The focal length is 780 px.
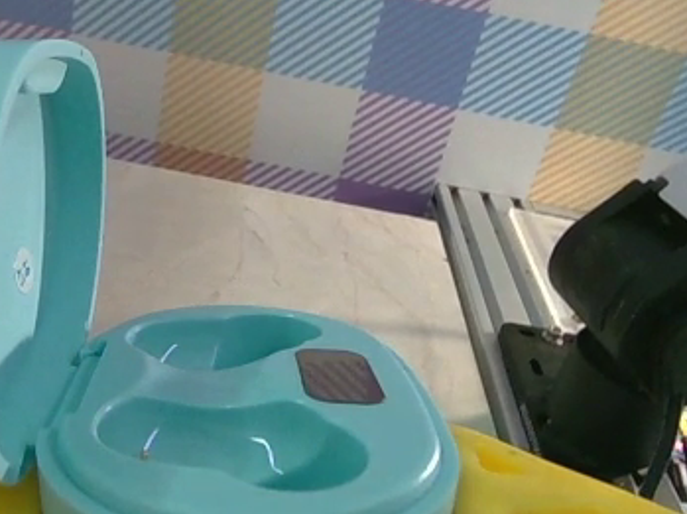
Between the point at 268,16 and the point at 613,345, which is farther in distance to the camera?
the point at 268,16

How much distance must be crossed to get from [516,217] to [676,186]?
310mm

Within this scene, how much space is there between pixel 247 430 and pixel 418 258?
543 mm

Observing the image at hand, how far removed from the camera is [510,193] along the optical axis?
74.6 centimetres

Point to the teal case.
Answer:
(245, 469)

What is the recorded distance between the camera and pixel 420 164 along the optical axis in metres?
0.727

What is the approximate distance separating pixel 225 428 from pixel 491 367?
1.511 ft

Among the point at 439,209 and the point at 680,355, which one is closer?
the point at 680,355

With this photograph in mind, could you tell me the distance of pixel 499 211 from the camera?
2.340ft

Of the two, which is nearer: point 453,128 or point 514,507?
point 514,507

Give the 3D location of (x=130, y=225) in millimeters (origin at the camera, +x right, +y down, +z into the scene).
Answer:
(-155, -23, 551)

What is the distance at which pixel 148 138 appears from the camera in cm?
70.3

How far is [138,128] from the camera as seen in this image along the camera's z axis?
2.290ft

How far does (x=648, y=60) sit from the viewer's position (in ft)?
2.245

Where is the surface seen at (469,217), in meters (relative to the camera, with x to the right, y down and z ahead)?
(0.108, -0.036, 0.695)

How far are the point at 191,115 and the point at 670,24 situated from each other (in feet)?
1.368

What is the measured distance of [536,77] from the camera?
0.688m

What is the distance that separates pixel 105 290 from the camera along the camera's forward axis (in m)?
0.482
